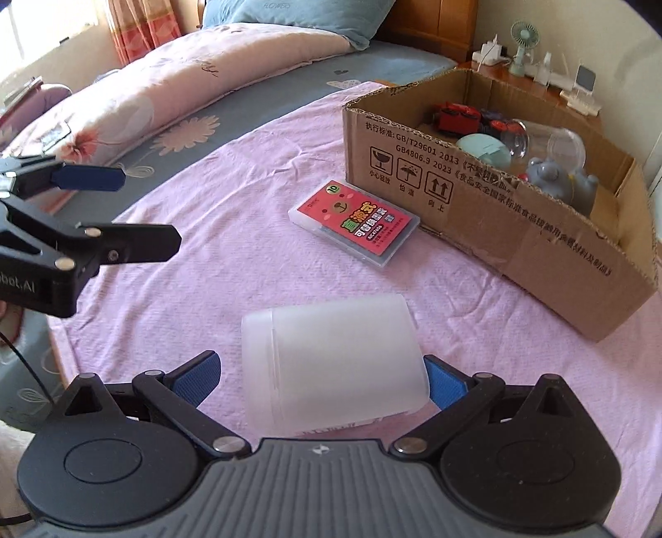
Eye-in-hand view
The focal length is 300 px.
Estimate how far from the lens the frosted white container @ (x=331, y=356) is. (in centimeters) Maybe 11.5 centimeters.
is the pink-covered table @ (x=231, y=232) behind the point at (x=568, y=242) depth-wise yes
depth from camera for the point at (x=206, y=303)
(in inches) Roughly 8.0 inches.
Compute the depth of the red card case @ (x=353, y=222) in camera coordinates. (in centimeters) About 22.2 centimeters from the camera.
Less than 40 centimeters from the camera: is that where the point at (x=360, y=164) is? yes
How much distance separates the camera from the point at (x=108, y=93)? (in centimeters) Roughly 49.4 centimeters.
